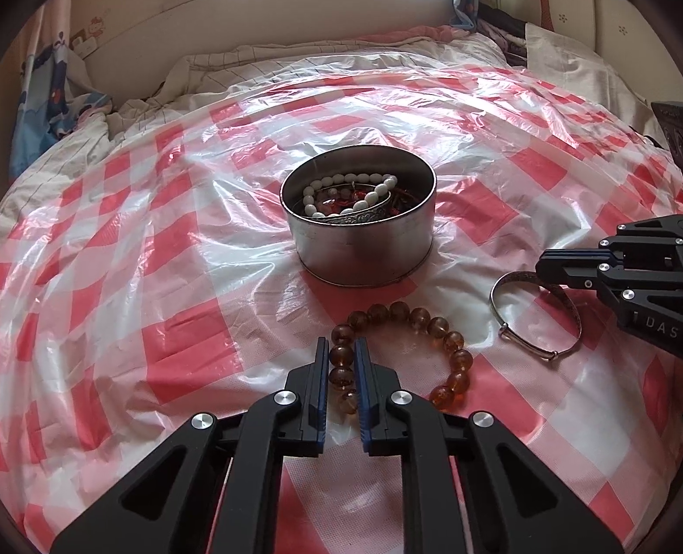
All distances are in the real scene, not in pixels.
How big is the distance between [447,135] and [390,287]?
0.202 m

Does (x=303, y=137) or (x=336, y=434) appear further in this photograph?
(x=303, y=137)

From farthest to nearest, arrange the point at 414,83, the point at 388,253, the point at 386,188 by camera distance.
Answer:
the point at 414,83
the point at 386,188
the point at 388,253

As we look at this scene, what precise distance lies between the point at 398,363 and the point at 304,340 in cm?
4.9

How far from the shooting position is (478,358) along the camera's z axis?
0.396 feet

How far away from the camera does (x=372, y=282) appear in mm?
157

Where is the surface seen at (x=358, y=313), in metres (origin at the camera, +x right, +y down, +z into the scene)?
(0.009, 0.019, 0.141)

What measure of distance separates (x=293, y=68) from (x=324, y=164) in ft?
1.935

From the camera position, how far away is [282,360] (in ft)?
0.418

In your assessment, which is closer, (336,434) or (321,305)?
(336,434)

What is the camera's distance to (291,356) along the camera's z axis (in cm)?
12.9

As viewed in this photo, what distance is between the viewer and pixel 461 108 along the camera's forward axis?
0.905 ft

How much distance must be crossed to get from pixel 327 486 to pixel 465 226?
0.181 meters

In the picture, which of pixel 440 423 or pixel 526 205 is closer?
pixel 440 423

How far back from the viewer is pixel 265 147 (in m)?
0.286

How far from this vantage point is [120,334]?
5.13 inches

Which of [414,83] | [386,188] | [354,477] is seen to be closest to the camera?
[354,477]

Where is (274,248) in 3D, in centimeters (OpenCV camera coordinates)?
(-4.6, -2.0, 18.2)

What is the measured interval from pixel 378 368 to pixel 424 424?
33mm

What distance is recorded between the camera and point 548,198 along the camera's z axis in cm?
17.6

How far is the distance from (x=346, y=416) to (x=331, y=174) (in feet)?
0.528

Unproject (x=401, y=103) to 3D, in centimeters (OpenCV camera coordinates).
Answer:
(9.0, -25.9, 33.3)

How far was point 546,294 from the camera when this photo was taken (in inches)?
5.35
